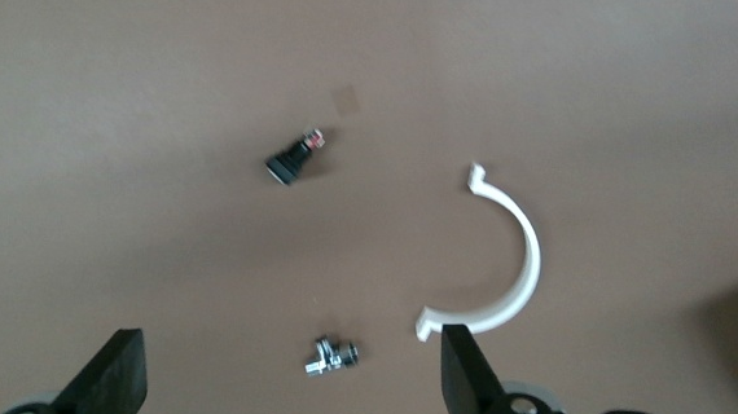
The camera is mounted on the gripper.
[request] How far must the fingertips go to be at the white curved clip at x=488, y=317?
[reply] 42.0 cm
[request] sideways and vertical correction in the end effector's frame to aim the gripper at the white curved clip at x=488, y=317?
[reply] 17.9 cm right, 14.7 cm down
